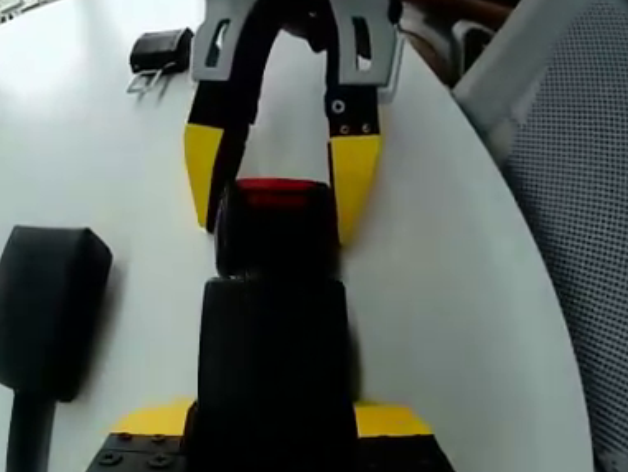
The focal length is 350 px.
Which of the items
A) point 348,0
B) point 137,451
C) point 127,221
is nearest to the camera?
point 137,451

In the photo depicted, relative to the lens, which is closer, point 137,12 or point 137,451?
point 137,451

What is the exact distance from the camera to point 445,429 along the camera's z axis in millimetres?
119

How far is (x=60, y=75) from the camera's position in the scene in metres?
0.238

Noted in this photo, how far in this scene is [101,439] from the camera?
0.100 m

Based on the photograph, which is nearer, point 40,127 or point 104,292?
point 104,292

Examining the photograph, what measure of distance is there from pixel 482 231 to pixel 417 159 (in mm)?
58

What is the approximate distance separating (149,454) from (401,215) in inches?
5.98

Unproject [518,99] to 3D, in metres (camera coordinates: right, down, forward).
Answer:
(0.158, -0.101, 0.218)

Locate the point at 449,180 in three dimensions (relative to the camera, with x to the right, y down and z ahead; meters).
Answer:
(0.081, -0.032, 0.194)

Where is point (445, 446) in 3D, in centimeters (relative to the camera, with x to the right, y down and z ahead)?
(5.6, 8.3, 11.5)

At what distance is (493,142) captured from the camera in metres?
0.241

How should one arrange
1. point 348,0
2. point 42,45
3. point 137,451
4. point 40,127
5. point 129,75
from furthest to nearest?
1. point 42,45
2. point 129,75
3. point 40,127
4. point 348,0
5. point 137,451

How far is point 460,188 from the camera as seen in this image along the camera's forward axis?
0.192m

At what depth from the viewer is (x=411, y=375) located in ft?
0.430

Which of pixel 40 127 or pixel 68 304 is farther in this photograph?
pixel 40 127

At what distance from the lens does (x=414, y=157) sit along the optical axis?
0.202m

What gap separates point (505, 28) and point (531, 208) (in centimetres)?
14.0

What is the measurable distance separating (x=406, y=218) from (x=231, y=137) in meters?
0.095

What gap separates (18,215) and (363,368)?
204 millimetres

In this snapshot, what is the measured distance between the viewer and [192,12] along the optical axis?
31.5cm

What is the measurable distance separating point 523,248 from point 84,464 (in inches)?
9.29

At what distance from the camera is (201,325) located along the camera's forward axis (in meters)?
0.104
